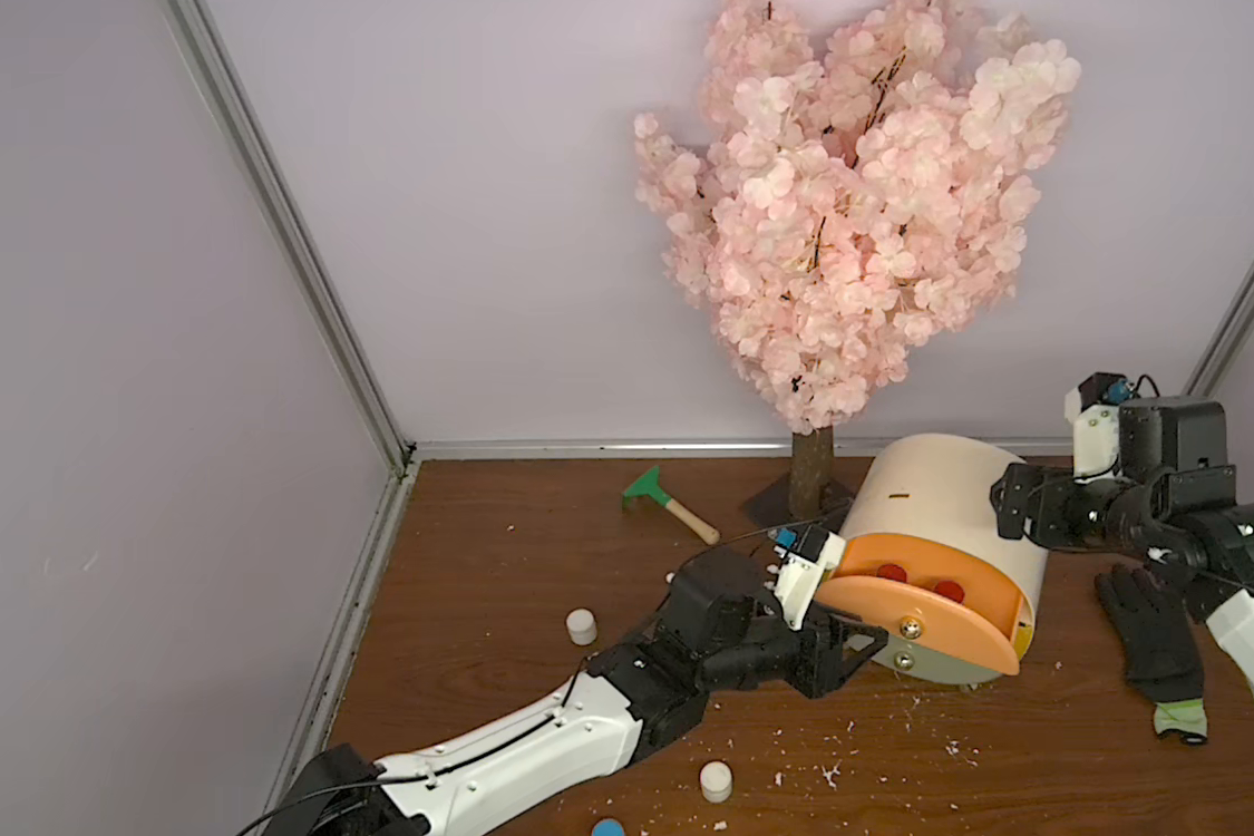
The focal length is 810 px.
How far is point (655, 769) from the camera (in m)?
0.909
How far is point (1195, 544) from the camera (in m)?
0.510
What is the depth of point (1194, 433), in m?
0.542
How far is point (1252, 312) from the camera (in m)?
1.037
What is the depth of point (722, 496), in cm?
115.1
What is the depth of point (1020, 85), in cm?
60.2
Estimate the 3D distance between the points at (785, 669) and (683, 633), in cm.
11.9
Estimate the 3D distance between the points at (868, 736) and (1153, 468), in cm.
49.2
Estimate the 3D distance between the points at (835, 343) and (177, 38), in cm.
71.6
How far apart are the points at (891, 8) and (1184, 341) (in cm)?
64.9
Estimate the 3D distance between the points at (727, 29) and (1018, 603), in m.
0.597
